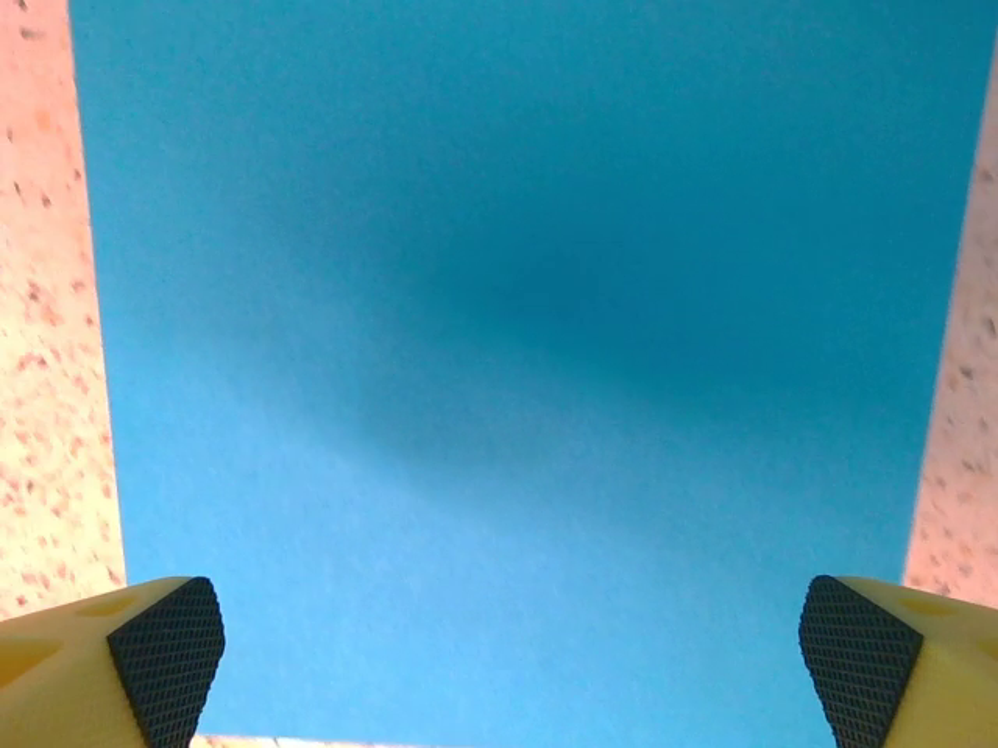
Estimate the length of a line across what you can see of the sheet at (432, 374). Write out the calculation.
True size ≈ 18.9 cm
Endpoints: (108, 374), (936, 374)
Size in pixels = 936 - 108 = 828 px
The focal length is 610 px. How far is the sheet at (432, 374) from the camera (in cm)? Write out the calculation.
Depth = focal length * true size / size in pixels = 610 * 18.9 / 828 = 13.9 cm
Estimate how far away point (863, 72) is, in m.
0.123
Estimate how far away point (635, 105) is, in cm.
12.6
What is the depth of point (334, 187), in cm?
13.2
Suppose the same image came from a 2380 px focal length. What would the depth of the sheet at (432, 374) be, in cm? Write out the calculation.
Depth = focal length * true size / size in pixels = 2380 * 18.9 / 828 = 54.3 cm
